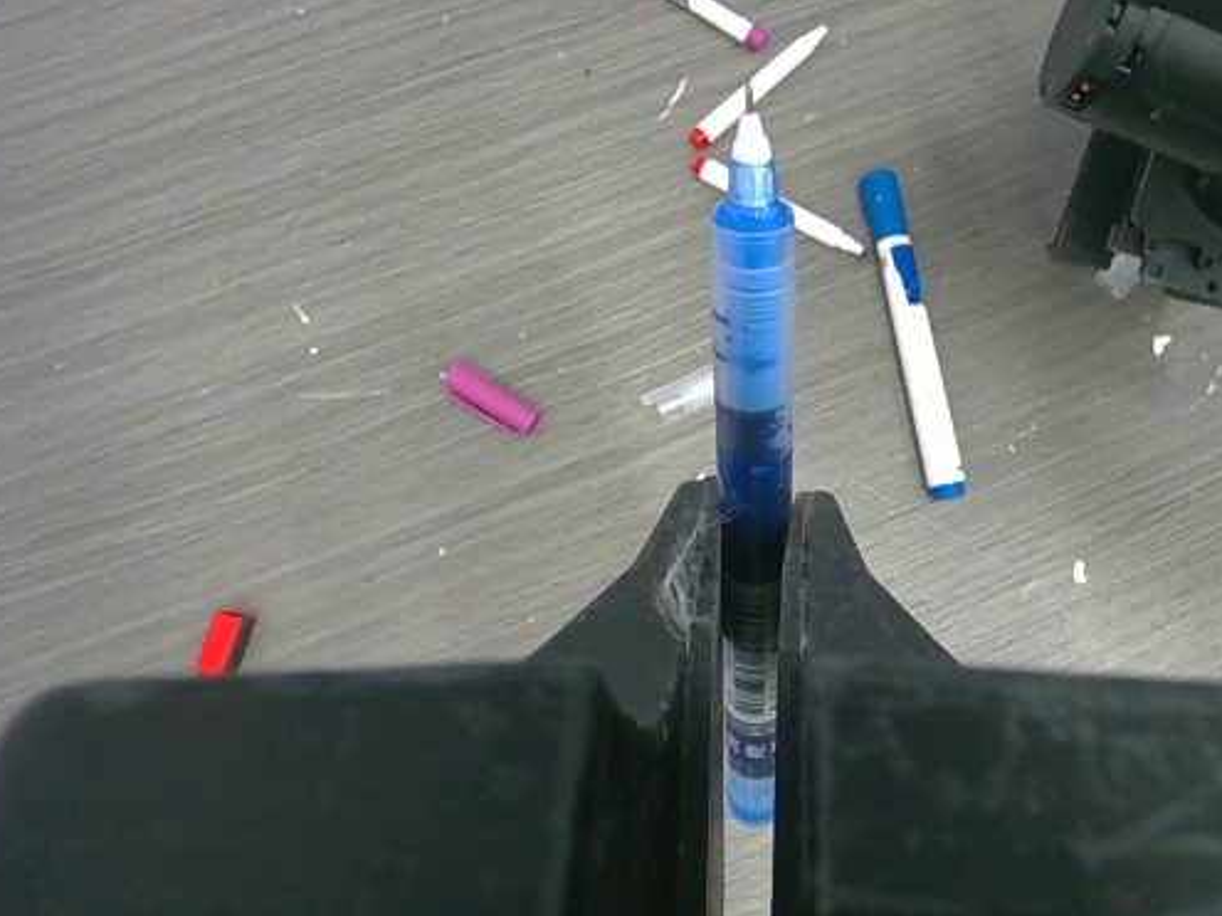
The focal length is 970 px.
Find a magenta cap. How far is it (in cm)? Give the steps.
Location: (472, 391)
Endpoints: (448, 375), (534, 427)
Size in the image = √((534 - 448)² + (427 - 375)²) = 100 px
Physical size ≈ 4.2 cm
Depth = focal length × physical size / size in the image = 970 × 4.2 / 100 = 40.7 cm
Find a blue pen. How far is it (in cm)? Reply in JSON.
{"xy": [751, 223], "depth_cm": 10.1}
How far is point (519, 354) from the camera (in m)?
0.407
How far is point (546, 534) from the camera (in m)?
0.391
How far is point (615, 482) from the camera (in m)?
0.397
